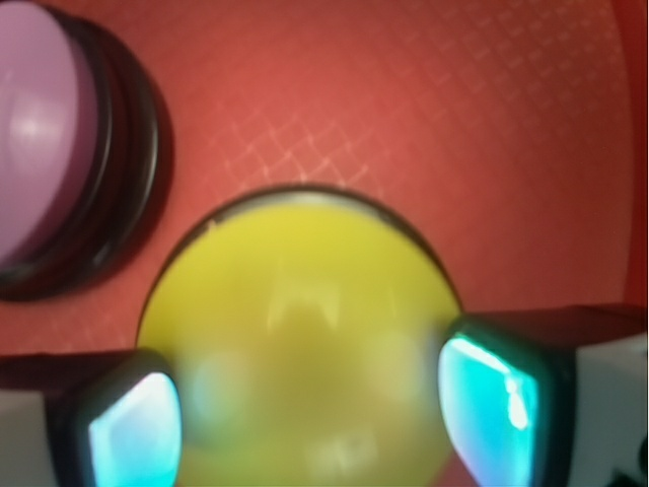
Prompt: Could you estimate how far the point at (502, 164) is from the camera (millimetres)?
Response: 102 mm

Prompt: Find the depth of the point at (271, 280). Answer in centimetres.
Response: 6.5 cm

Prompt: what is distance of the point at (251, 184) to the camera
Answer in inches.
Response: 4.0 in

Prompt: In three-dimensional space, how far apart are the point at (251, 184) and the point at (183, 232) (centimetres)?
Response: 2.6 cm

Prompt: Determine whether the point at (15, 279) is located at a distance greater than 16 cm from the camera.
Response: No

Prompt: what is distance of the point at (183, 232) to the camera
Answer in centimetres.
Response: 10.1 cm

